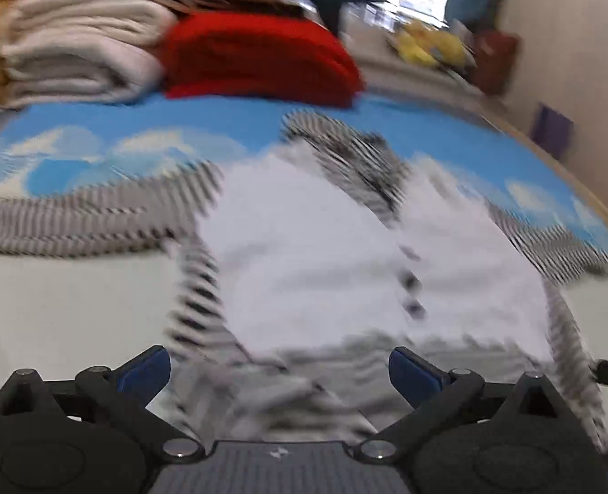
I'd like the distance from the camera to the bed near <42, 309>. I need it in mm. Write N/A for anything that's not in the picture.
263 millimetres
